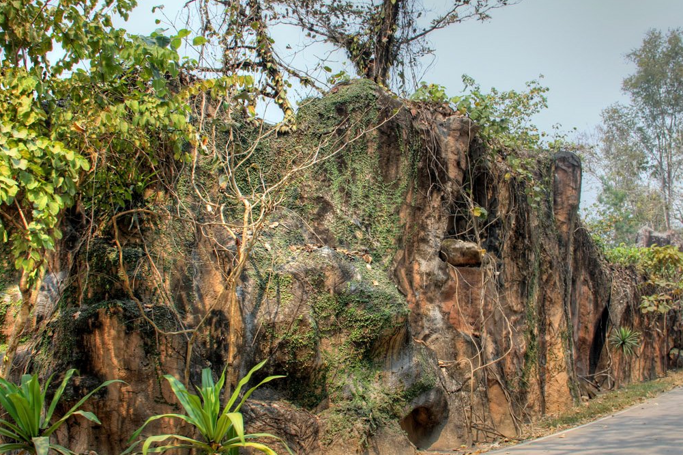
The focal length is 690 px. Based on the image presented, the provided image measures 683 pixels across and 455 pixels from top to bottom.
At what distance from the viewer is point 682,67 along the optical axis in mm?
40935

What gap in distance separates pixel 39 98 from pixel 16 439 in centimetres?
342

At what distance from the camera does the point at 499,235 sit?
44.7 feet

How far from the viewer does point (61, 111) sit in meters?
7.32

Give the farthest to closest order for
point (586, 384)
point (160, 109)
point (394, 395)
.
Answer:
point (586, 384) → point (394, 395) → point (160, 109)

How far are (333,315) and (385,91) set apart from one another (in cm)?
403

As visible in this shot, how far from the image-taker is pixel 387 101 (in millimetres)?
10968

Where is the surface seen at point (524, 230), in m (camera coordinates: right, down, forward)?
(3.82, 0.06, 14.40)

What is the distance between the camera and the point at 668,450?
743cm

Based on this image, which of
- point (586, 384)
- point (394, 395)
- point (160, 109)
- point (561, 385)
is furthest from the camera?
point (586, 384)

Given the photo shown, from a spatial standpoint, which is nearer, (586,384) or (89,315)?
(89,315)

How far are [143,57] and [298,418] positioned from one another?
4.37m

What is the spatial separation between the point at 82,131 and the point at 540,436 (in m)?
7.96

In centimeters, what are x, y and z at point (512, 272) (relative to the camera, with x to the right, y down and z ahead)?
(344, 90, 1387)

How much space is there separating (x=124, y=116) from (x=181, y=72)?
2148mm

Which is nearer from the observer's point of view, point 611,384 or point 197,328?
point 197,328

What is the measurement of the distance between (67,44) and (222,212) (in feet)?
8.15

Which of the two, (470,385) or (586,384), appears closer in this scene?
(470,385)

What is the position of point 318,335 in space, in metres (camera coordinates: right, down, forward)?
(-0.29, 1.38, 8.86)

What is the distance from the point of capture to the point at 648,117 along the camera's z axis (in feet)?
140

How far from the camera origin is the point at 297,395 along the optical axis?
8600 mm

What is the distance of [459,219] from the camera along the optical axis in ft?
42.8

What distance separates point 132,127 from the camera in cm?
786
